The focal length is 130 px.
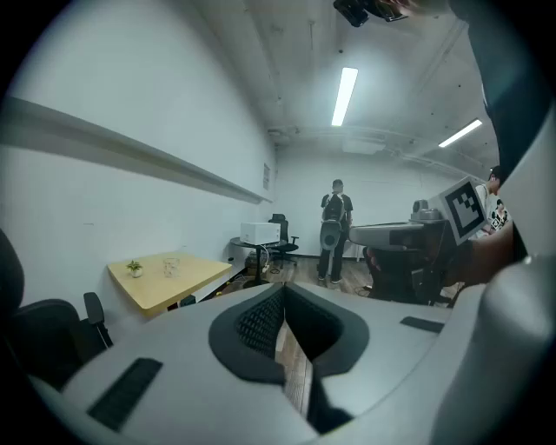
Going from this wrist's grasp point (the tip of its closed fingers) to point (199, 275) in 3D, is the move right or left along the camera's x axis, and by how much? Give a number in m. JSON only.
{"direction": "left", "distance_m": 0.458}

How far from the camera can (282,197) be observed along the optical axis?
3.441m

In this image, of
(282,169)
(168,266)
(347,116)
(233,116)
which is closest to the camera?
(168,266)

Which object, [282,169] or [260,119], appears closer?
[260,119]

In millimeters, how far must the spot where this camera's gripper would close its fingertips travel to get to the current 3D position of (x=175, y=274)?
737

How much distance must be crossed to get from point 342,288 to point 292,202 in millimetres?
2313

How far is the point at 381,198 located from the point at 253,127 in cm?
343.2

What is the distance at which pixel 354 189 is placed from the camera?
10.020ft

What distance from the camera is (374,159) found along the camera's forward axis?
2886 mm

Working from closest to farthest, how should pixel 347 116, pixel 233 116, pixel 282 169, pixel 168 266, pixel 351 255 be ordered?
pixel 168 266 → pixel 233 116 → pixel 347 116 → pixel 351 255 → pixel 282 169

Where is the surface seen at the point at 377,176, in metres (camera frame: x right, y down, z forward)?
(2.594, -1.220, 2.905)

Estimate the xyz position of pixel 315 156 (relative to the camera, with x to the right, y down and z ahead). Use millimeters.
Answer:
(959, -1751, 3202)

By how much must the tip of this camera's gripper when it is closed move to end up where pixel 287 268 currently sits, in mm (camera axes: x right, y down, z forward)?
(163, 912, 2478)

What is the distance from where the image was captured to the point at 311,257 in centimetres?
333.3

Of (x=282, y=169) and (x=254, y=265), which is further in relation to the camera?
(x=282, y=169)

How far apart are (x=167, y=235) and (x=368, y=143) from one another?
3.747 m

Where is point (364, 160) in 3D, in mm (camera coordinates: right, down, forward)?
(2255, -1640, 2949)

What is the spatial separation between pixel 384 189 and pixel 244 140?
11.523 feet

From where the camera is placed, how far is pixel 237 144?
1.566 meters

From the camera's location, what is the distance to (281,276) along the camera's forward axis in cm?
222.1

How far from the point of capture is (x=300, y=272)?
2.451 m

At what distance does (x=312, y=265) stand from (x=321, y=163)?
8.401 ft

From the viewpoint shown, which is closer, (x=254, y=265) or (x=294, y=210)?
(x=254, y=265)

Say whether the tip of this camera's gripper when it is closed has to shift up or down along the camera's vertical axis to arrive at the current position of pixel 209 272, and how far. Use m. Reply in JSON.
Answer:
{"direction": "down", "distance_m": 0.248}

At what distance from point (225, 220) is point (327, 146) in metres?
3.182

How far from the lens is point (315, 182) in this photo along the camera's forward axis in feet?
10.652

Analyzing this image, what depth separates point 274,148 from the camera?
123.56 inches
